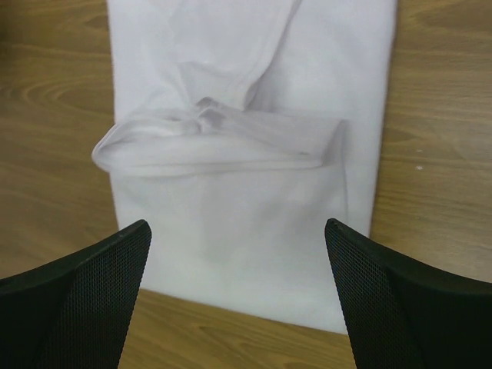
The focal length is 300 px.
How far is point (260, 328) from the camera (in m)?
0.270
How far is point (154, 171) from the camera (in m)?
0.264
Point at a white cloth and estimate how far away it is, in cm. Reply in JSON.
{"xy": [236, 188], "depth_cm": 25.5}
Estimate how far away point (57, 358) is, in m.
0.078
